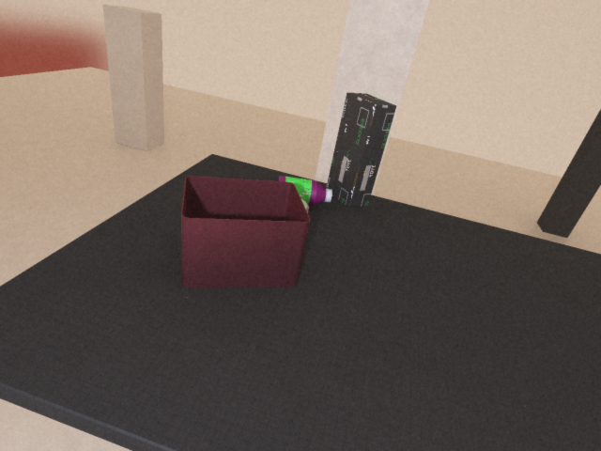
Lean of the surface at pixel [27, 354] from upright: 90 deg
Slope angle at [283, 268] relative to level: 90 deg
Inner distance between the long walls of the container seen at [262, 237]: 5 in
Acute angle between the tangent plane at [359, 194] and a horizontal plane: 90 deg
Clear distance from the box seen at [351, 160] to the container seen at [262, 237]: 9 in
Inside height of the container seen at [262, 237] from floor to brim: 5 in
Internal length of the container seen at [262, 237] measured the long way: 7 in
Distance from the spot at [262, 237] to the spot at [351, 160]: 16 in
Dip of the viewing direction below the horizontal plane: 30 deg
